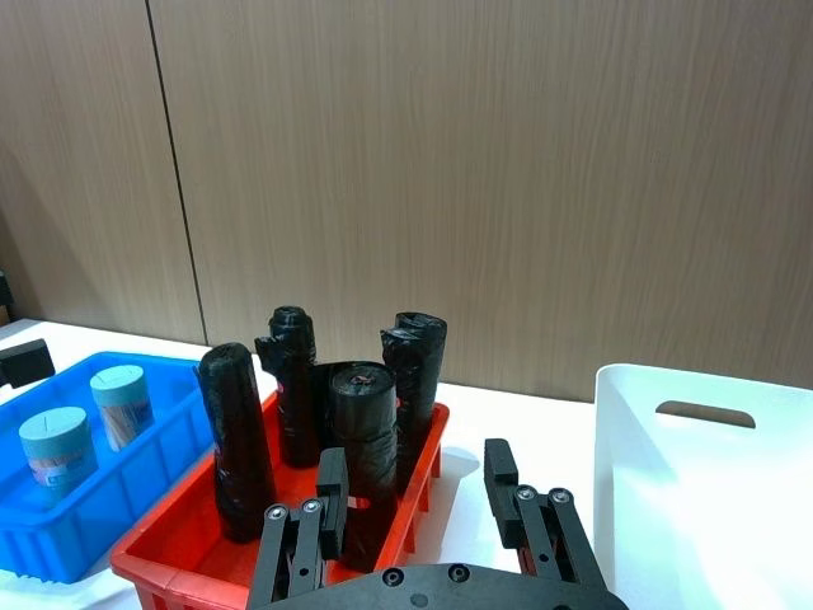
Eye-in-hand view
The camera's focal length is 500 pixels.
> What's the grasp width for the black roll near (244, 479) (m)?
About 0.037 m, judging by the image.
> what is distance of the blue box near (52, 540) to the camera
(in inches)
Close to 13.9 in.
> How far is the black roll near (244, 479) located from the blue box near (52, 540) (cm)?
Straight line: 13.4 cm.
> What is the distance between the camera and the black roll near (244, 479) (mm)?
I'd say 388 mm.
